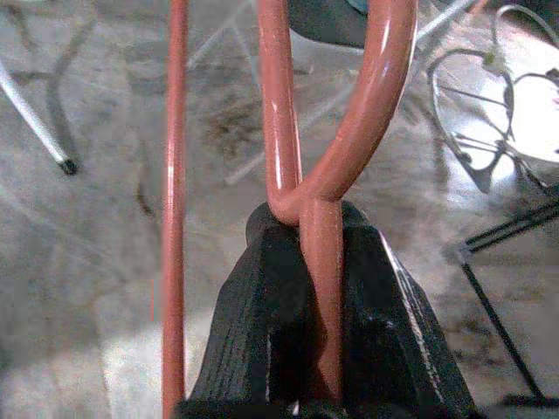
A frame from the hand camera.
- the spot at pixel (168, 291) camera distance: 117 millimetres
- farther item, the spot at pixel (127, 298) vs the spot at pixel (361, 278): the spot at pixel (127, 298)
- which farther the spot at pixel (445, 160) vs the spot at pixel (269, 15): the spot at pixel (445, 160)
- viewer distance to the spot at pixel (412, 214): 1049 millimetres
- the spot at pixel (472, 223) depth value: 1133 millimetres
